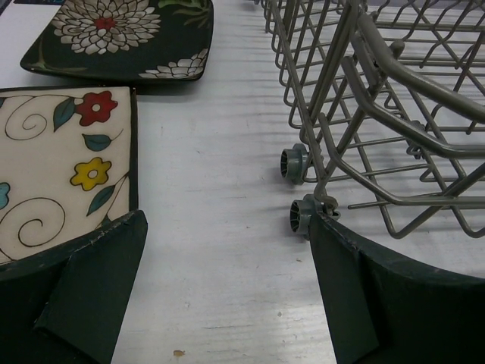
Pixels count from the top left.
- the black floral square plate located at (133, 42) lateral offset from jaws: 5 inches to the left
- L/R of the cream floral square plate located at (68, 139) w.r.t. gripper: left
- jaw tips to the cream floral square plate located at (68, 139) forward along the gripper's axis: 5 inches
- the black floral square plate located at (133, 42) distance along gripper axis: 11 inches
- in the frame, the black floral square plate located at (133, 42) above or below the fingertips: above
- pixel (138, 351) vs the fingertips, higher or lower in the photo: lower
